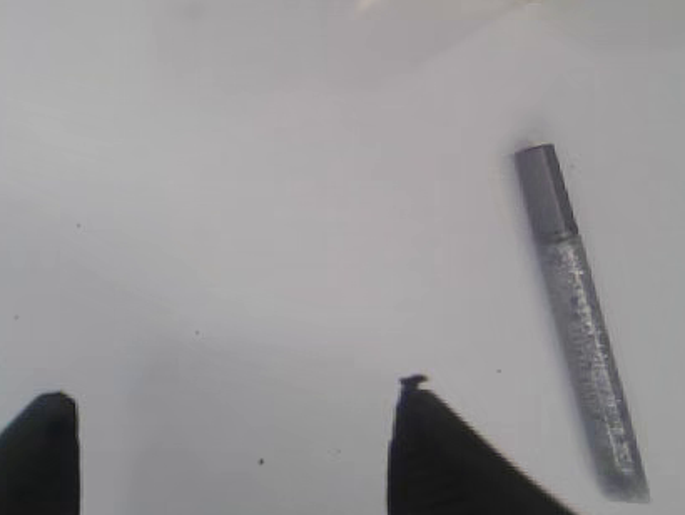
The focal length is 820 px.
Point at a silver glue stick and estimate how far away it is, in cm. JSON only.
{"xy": [580, 320], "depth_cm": 28.0}
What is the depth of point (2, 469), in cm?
9.4
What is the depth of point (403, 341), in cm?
27.9
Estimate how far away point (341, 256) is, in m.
0.275
